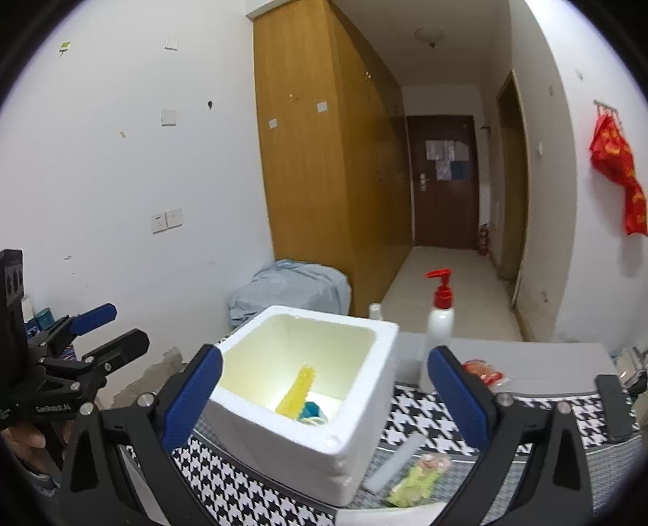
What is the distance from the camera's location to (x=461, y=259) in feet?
9.808

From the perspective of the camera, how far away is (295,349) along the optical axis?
1.104 feet

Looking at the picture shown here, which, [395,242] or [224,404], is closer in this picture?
[224,404]

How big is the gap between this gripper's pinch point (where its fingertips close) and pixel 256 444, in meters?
0.140

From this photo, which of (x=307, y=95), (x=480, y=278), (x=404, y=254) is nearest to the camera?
(x=307, y=95)

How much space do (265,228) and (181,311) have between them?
799 millimetres

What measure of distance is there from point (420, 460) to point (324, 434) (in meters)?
0.169

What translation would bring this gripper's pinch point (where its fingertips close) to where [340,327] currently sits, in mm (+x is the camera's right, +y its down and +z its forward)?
(17, 24, 161)

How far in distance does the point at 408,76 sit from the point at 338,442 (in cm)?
383.4

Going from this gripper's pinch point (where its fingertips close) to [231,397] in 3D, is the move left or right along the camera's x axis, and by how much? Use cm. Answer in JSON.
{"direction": "left", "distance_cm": 8.1}

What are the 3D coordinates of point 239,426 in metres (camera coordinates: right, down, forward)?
(-0.074, 0.130, 0.177)

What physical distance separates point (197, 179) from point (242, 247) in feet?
1.717

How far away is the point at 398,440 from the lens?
0.274 m

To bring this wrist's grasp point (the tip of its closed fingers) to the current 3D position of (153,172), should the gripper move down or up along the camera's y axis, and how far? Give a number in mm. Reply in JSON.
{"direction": "up", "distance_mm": 516}

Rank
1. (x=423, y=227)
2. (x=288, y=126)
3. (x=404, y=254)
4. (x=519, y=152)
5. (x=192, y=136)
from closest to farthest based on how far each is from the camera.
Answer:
(x=192, y=136) < (x=288, y=126) < (x=519, y=152) < (x=404, y=254) < (x=423, y=227)

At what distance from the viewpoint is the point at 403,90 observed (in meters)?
2.839

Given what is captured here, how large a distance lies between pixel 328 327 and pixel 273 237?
1.488 meters

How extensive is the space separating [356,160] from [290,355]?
140.0 cm

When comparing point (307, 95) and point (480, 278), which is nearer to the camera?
point (307, 95)

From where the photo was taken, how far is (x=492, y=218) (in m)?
2.745

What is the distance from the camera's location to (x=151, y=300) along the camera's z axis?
3.136 ft

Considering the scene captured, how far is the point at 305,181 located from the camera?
142.8 cm

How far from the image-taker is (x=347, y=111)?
126.4 centimetres

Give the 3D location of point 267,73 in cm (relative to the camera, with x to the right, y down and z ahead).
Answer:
(-38.2, -136.1, 122.0)

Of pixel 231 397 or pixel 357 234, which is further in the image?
pixel 357 234

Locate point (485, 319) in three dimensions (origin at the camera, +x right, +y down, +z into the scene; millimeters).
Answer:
(1299, 354, 1686)

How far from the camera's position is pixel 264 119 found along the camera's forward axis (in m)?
1.377
